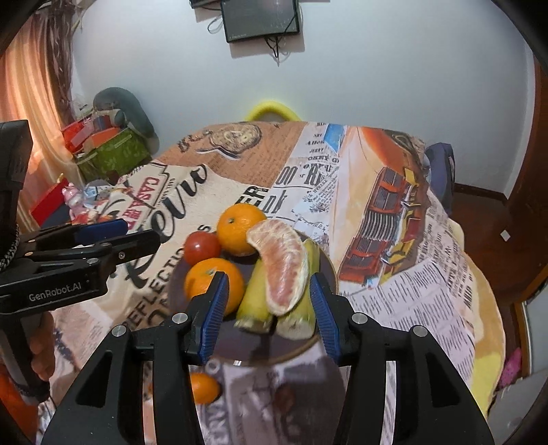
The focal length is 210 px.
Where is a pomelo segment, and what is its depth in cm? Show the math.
Location: (280, 248)
Opposite edges: (265, 270), (307, 257)
Apparent size = sqrt((307 - 265)^2 + (270 - 257)^2) = 44 px
Actual size: about 4.0 cm
Distance = focal length * actual size / apparent size = 210 * 4.0 / 44 = 19.1 cm
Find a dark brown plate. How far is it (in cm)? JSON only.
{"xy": [236, 346], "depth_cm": 18.0}
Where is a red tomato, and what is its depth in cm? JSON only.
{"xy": [202, 246], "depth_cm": 23.7}
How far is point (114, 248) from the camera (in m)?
0.111
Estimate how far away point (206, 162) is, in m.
0.415
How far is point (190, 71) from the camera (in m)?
0.989
